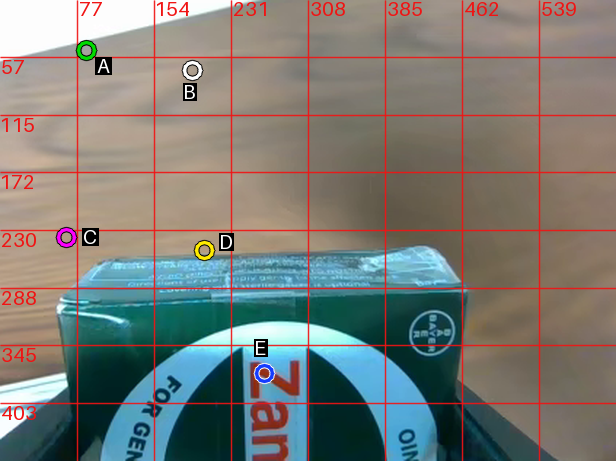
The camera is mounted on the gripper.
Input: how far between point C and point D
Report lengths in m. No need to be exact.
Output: around 0.12 m
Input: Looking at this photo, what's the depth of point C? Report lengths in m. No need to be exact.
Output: around 0.37 m
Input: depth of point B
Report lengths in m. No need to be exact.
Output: around 0.42 m
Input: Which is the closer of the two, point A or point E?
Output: point E
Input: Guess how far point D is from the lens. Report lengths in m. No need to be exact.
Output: around 0.36 m
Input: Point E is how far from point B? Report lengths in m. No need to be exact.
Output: around 0.40 m
